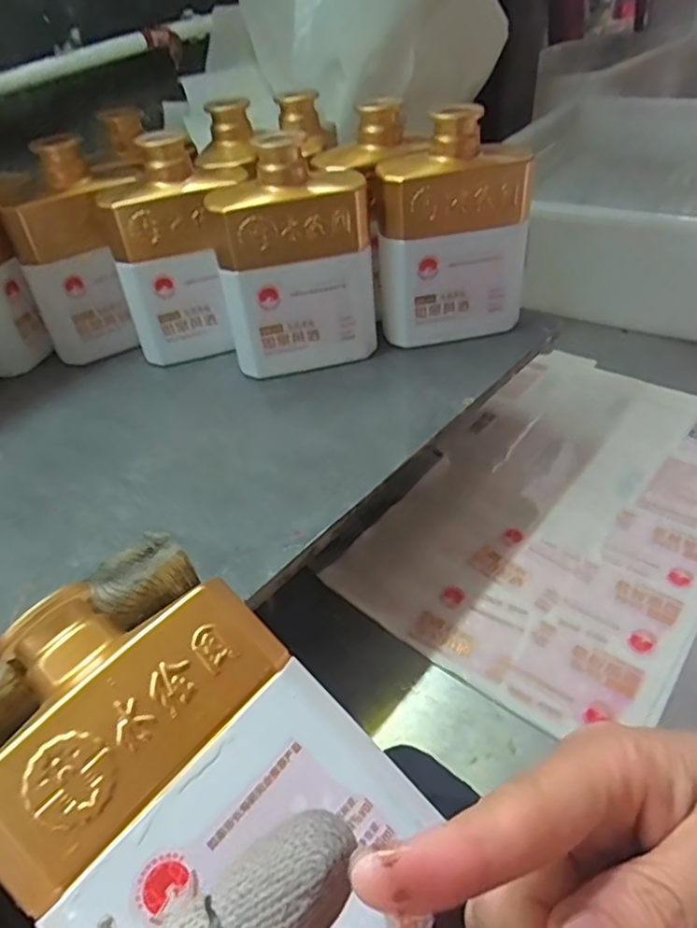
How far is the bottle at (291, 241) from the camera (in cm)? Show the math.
Edges: (283, 132), (283, 376)
Real size ≈ 18.8 cm
Apparent size = 376 − 132 = 244 px
Focal length ≈ 640 px
Distance from the camera = focal length × real size / apparent size = 640 × 18.8 / 244 = 49.3 cm
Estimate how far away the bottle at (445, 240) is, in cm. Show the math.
Edges: (453, 105), (457, 341)
Real size ≈ 18.6 cm
Apparent size = √((457 − 453)² + (341 − 105)²) = 236 px
Distance from the camera = focal length × real size / apparent size = 640 × 18.6 / 236 = 50.4 cm
